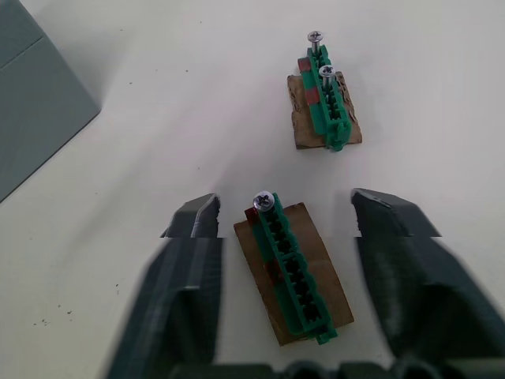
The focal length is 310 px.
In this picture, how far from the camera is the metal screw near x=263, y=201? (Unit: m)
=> approx. 0.099 m
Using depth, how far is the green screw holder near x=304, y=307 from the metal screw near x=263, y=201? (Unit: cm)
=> approx. 3.4 cm
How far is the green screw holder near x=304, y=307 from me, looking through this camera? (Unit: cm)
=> approx. 8.8 cm
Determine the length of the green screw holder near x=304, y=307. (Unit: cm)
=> approx. 4.1 cm
